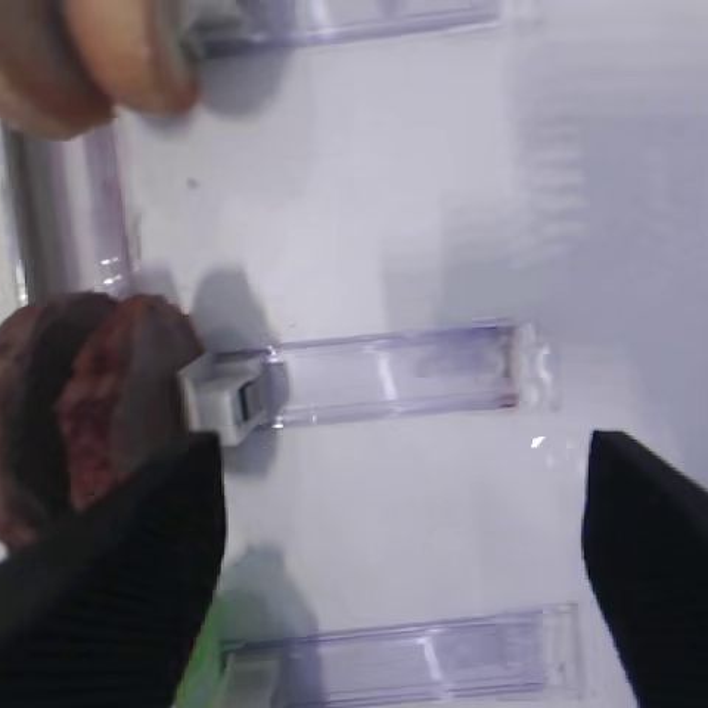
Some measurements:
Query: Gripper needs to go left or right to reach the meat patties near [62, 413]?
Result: left
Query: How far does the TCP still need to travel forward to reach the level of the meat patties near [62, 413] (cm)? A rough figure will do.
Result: approximately 8 cm
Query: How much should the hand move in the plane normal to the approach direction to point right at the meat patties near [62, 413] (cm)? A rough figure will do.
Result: left 10 cm and down 3 cm
